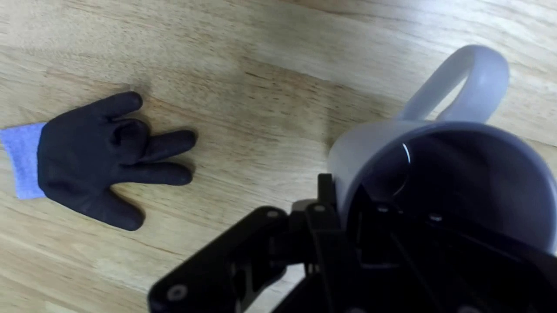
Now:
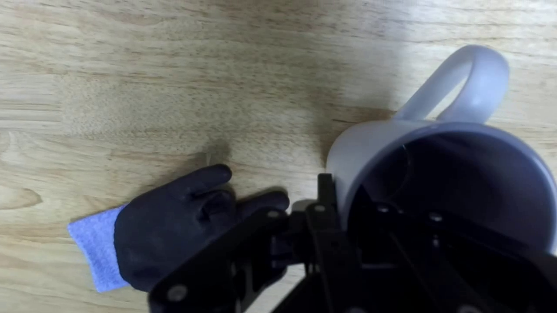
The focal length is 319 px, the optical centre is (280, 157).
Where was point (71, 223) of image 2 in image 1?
[3, 129]
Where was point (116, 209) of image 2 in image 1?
[44, 123]
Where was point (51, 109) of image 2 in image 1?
[0, 21]
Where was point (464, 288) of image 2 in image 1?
on the gripper
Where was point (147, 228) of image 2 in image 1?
[65, 143]
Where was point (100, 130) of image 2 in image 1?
[40, 47]
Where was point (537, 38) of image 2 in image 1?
[435, 25]
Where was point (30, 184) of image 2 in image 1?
out of view
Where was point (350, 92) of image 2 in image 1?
[264, 49]
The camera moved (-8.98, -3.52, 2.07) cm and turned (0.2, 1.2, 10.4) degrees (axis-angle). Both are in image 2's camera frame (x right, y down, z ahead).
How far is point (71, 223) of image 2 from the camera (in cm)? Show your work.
In image 1: (3, 129)
Lens distortion: small
Corrected for the turn = (3, 129) rotated by (-0.2, -1.2, -10.4) degrees = (-9, 182)
Shift in x = -9 - 71 = -80 px
Pixels from centre = -9 - 280 = -289 px
Depth = (focal length * move right - pixels from centre * move ahead) / shift = (319 * (-8.98) - (-289) * 2.07) / (-80) = (-2864.62 - (-598.23)) / (-80) = -2266.39 / (-80) = 28.3 cm
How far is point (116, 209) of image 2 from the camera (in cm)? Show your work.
In image 1: (44, 123)
Lens distortion: small
Corrected for the turn = (44, 123) rotated by (-0.2, -1.2, -10.4) degrees = (31, 168)
Shift in x = 31 - 116 = -85 px
Pixels from centre = 31 - 280 = -249 px
Depth = (focal length * move right - pixels from centre * move ahead) / shift = (319 * (-8.98) - (-249) * 2.07) / (-85) = (-2864.62 - (-515.43)) / (-85) = -2349.19 / (-85) = 27.6 cm
